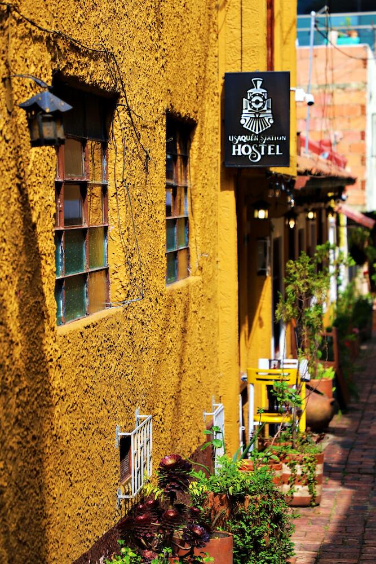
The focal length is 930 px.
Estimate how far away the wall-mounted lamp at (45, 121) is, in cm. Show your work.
Opposite edges: (46, 89), (46, 146)
True size ~ 24.4 cm
Apparent size = 146 - 89 = 57 px
Depth = focal length * true size / apparent size = 930 * 24.4 / 57 = 398.1 cm
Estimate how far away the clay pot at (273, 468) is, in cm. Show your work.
Opposite edges: (240, 470), (282, 473)
True size ~ 38.6 cm
Apparent size = sqrt((282 - 240)**2 + (473 - 470)**2) = 42 px
Depth = focal length * true size / apparent size = 930 * 38.6 / 42 = 854.7 cm
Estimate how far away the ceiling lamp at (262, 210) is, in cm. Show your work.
Opposite edges: (261, 199), (261, 220)
True size ~ 24.7 cm
Apparent size = 220 - 199 = 21 px
Depth = focal length * true size / apparent size = 930 * 24.7 / 21 = 1093.9 cm
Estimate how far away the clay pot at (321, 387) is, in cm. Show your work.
Opposite edges: (309, 384), (332, 384)
True size ~ 32.3 cm
Apparent size = 332 - 309 = 23 px
Depth = focal length * true size / apparent size = 930 * 32.3 / 23 = 1306.0 cm
